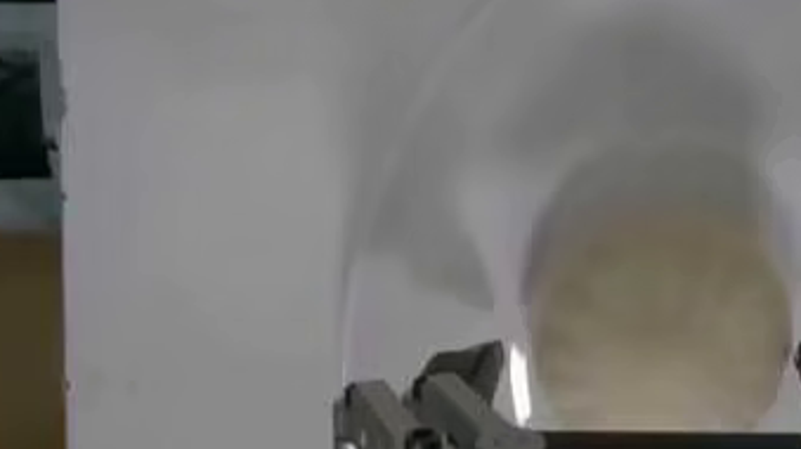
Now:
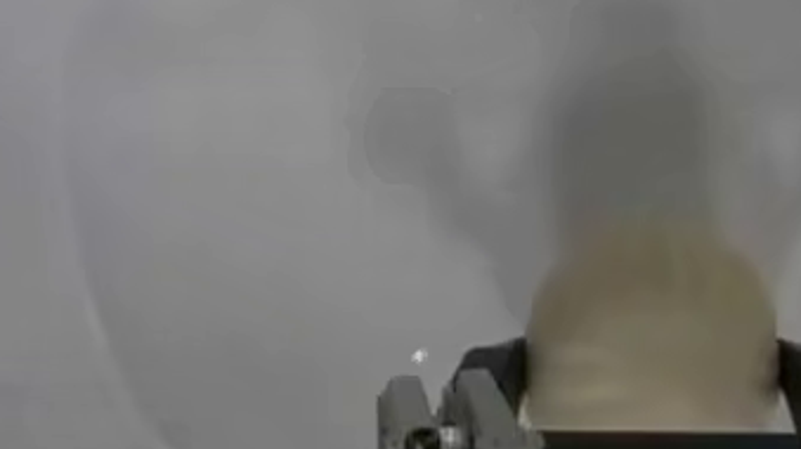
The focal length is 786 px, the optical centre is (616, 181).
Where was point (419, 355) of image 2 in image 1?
out of view
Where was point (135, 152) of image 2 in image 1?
[405, 373]
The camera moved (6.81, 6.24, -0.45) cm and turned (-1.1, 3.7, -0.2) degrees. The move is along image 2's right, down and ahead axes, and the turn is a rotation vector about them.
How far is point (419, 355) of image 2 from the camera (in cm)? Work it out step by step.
Same point in image 1: out of view, so can't triangulate
Estimated depth ~ 26.3 cm
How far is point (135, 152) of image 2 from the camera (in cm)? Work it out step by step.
Same point in image 1: (405, 373)
Lens distortion: small
With the camera's turn undone = (405, 373) rotated by (1.1, -3.7, 0.2) degrees = (350, 360)
Disparity in x = 350 - 135 = 215 px
Pixels from centre = 350 - 616 = -266 px
Depth = (focal length * move right - pixels from centre * move ahead) / disparity = (786 * 6.81 - (-266) * (-0.45)) / 215 = (5352.66 - 119.7) / 215 = 5232.96 / 215 = 24.3 cm
